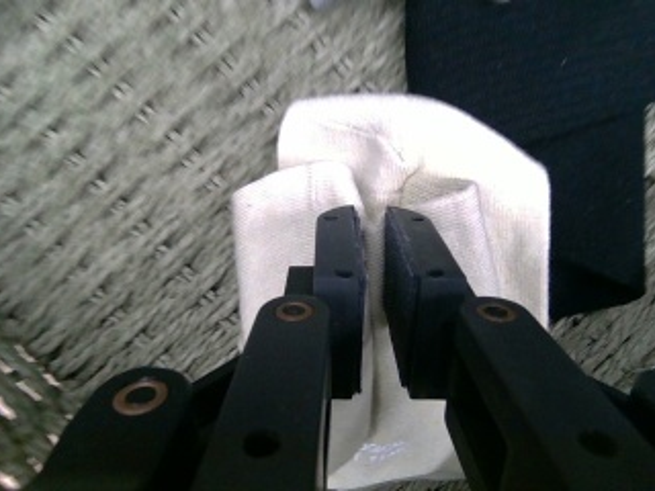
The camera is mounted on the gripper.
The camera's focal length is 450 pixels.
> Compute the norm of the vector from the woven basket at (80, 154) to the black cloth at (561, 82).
Approx. 5.7 in.
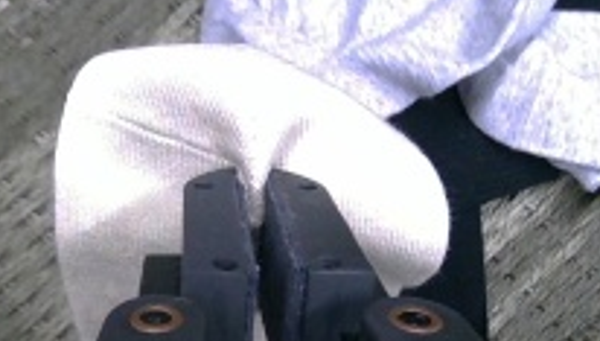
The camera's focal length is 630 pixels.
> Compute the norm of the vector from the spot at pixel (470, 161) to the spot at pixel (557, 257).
Approx. 2.2 in.
